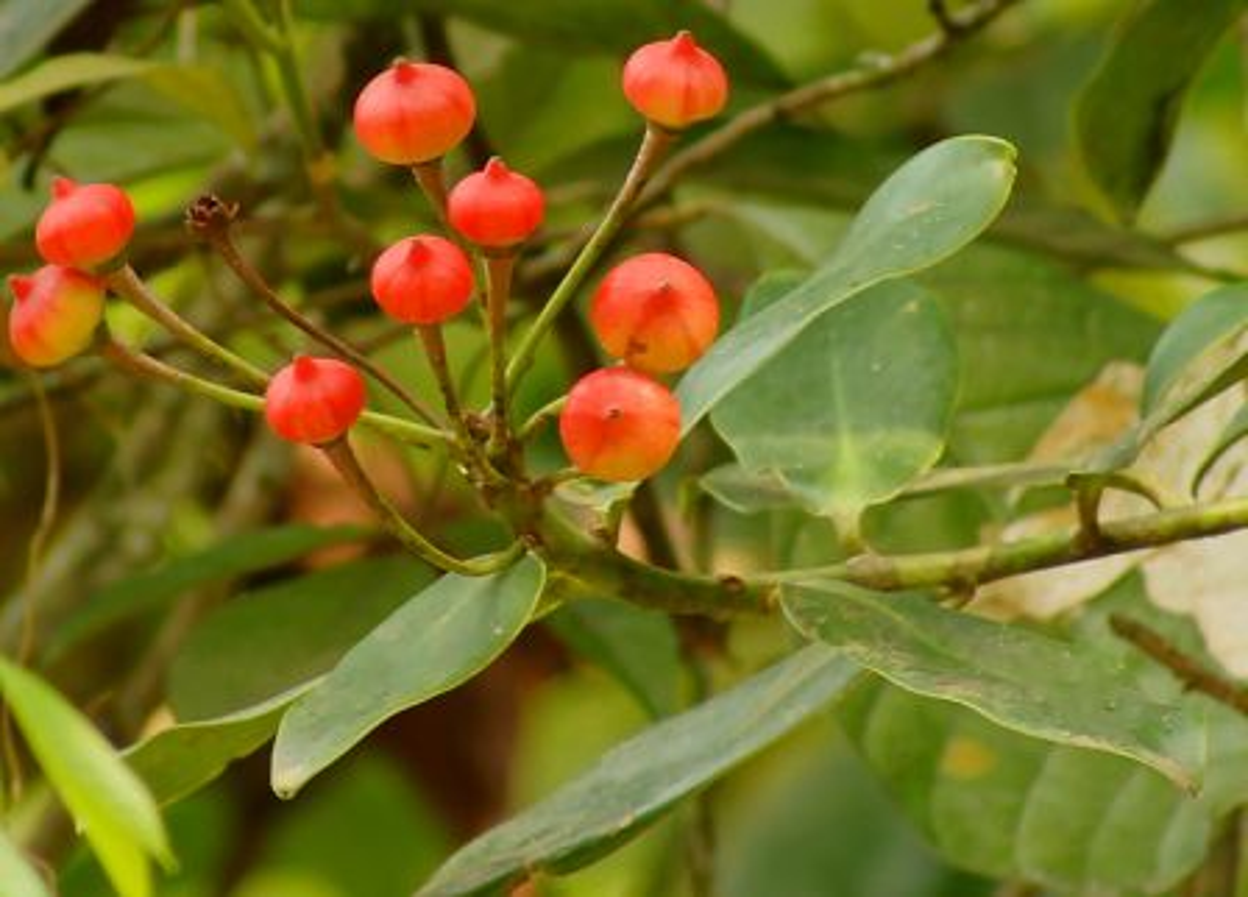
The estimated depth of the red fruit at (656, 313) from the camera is 42.4 cm.
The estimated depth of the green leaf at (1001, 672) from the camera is 46.4 cm.
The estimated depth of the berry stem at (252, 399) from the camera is 42.9 cm.
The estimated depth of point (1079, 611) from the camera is 57.5 cm.
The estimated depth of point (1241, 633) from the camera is 56.6 cm.
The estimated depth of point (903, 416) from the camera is 52.0 cm.
